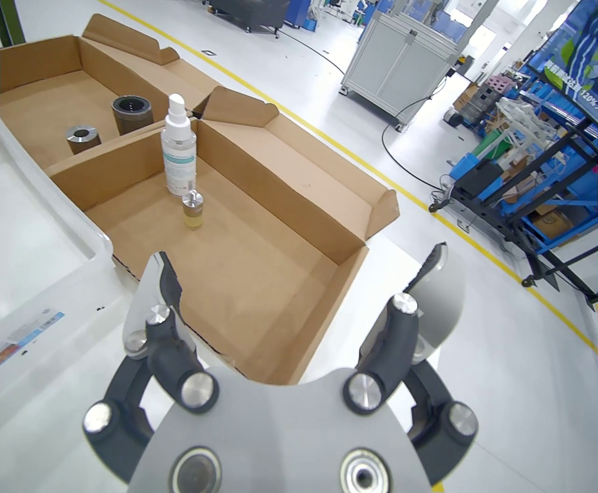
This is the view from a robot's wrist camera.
**Question:** Depth reading at the point at (227,342)? Tell me briefly.
**Answer:** Estimated at 252 mm.

**Question:** Does the point at (67,115) fall at a range of less than 200 mm from the camera? Reply YES or NO.
**Answer:** NO

**Question:** What's the distance between the point at (405,223) and the point at (390,139)? Answer in a sentence.
**Answer:** My estimate is 1284 mm.

**Question:** Please estimate how far the point at (405,211) lies from the point at (67,115). Tell me briefly.
**Answer:** Just about 1852 mm.

**Question:** Estimate how far from the lens the point at (390,139) is. Tell me briefly.
**Answer:** Around 2404 mm.

